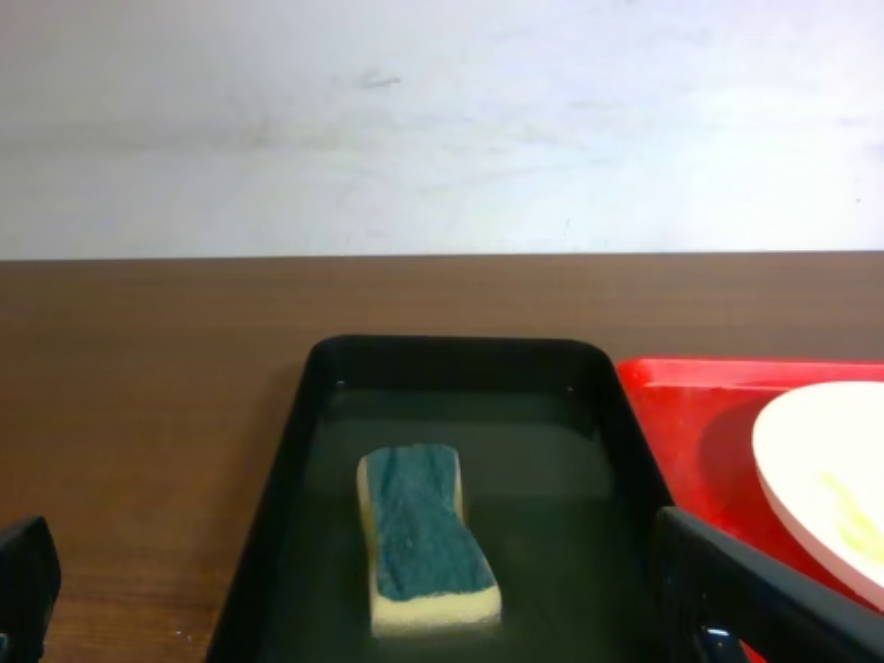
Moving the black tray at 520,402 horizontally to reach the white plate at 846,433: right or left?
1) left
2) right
2) right
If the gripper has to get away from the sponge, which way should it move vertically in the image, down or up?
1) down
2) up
2) up
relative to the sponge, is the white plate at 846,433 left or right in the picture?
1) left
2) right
2) right
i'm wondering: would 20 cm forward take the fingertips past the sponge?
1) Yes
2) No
1) Yes
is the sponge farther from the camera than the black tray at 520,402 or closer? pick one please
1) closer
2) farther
1) closer
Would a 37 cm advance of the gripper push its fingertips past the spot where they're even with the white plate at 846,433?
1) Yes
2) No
1) Yes
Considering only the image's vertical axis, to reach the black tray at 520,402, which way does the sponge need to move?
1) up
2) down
1) up
